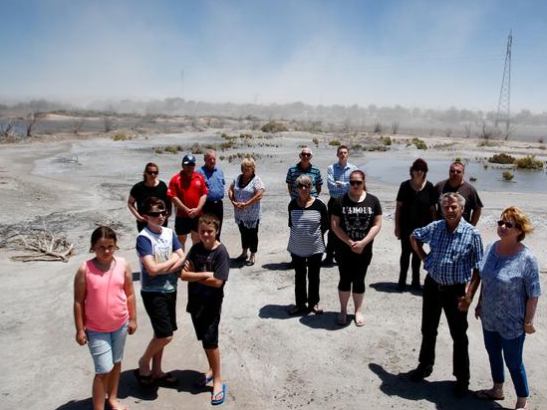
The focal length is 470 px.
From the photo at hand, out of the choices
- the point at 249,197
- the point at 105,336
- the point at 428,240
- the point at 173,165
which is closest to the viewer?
the point at 105,336

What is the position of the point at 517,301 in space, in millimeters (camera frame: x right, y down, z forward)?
(1758, 693, 3401)

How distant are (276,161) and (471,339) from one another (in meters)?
19.1

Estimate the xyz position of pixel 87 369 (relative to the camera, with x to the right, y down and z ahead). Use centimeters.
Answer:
(-171, 151, 426)

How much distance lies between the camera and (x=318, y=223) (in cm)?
518

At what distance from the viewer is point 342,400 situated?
12.7 feet

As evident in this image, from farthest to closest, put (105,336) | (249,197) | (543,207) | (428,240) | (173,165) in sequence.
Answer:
(173,165) → (543,207) → (249,197) → (428,240) → (105,336)

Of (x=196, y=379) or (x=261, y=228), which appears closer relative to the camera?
(x=196, y=379)

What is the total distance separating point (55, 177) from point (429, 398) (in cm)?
1613

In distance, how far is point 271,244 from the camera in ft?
28.1

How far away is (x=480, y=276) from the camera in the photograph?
363 cm

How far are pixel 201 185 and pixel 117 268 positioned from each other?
2.97 meters

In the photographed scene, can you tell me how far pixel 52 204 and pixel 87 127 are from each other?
5466 cm

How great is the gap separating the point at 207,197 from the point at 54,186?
9.96 meters

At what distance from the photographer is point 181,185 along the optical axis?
6125 mm

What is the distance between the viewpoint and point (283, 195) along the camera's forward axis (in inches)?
549

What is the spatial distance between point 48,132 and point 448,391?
1794 inches

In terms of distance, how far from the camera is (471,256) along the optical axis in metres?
3.70

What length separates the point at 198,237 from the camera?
367cm

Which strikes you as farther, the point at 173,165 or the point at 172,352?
the point at 173,165

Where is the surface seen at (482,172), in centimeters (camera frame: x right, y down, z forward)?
(983, -152, 2233)

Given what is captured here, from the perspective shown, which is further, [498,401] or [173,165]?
[173,165]

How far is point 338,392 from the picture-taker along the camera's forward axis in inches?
157
